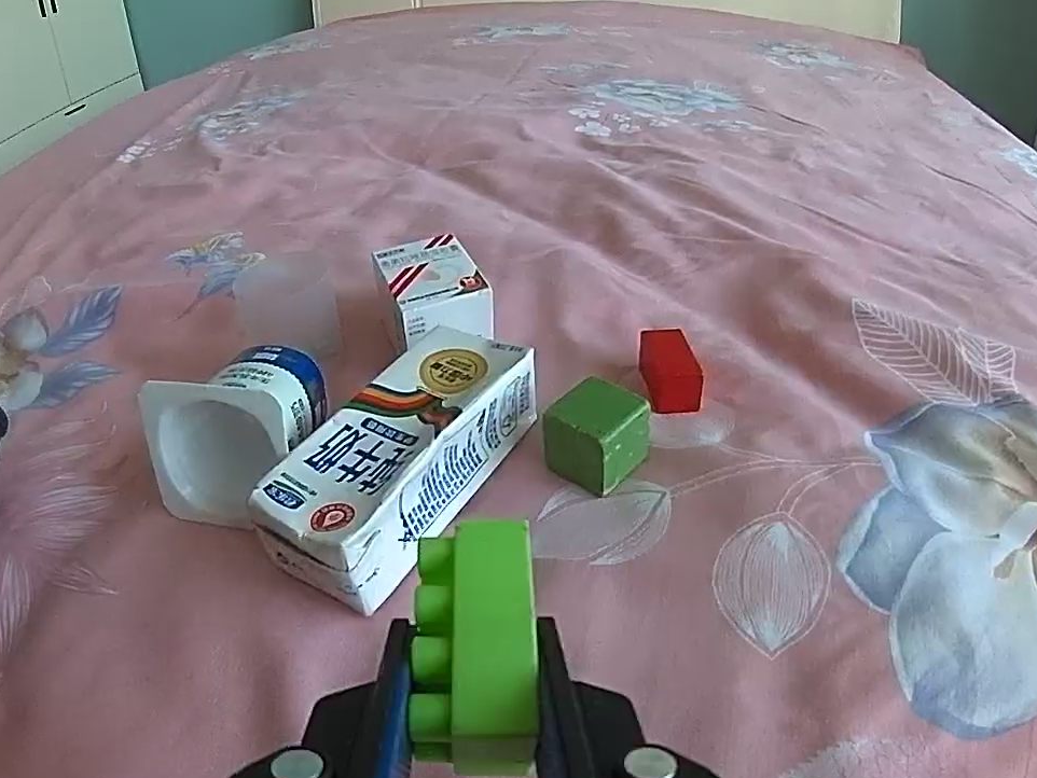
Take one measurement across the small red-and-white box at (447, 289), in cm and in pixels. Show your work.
Actual span: about 4.4 cm
Opposite edges: (394, 302), (487, 281)
Span in the image = sqrt((487 - 394)^2 + (302 - 281)^2) = 95 px
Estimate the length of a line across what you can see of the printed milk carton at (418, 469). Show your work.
Actual span: about 5.9 cm
Opposite edges: (343, 406), (463, 507)
Span in the image = sqrt((463 - 343)^2 + (507 - 406)^2) = 157 px
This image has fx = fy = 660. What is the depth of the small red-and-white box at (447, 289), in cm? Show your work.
Distance = focal length * actual span / span in the image = 660 * 4.4 / 95 = 30.6 cm
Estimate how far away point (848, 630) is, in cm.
18.5
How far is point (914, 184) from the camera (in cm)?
48.4
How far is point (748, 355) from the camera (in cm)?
30.4
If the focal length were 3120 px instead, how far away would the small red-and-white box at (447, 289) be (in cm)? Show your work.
Distance = focal length * actual span / span in the image = 3120 * 4.4 / 95 = 144.5 cm
